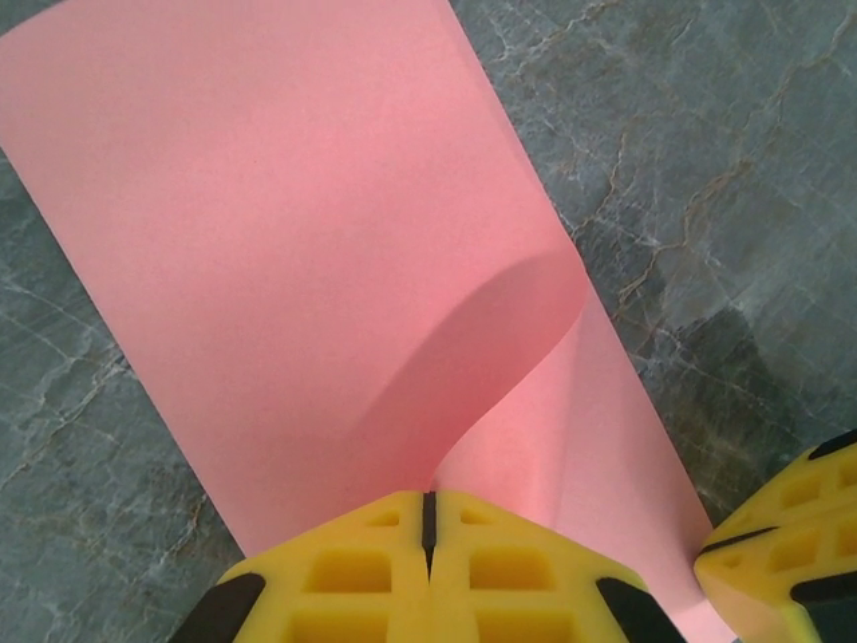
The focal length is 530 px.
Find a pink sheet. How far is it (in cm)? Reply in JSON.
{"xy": [289, 194], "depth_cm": 10.9}
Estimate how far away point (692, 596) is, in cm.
12.9
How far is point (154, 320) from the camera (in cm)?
10.2
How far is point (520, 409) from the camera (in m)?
0.119
